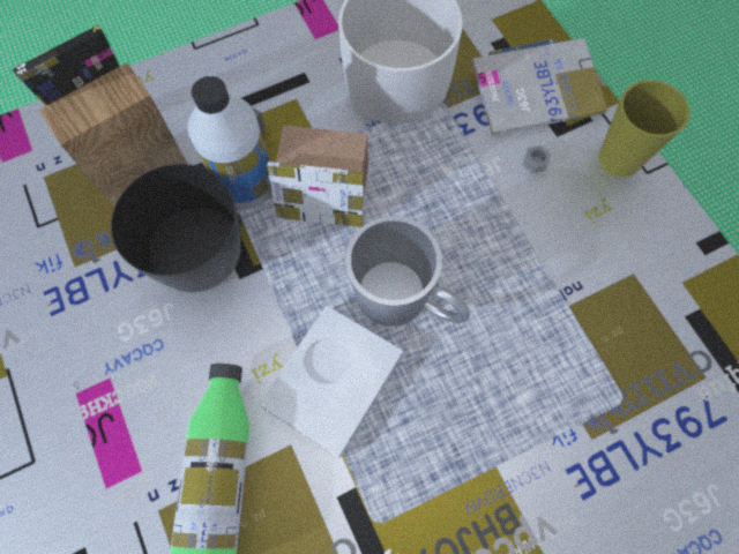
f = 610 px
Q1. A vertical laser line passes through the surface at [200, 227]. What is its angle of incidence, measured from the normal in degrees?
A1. 0

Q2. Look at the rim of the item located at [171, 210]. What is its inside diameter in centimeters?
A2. 11.4

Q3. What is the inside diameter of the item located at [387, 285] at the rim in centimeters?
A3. 7.7

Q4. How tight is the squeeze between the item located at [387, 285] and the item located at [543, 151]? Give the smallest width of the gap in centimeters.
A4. 17.3

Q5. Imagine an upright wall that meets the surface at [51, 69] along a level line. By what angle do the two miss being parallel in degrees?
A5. 23

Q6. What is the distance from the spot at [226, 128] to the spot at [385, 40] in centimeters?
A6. 28.4

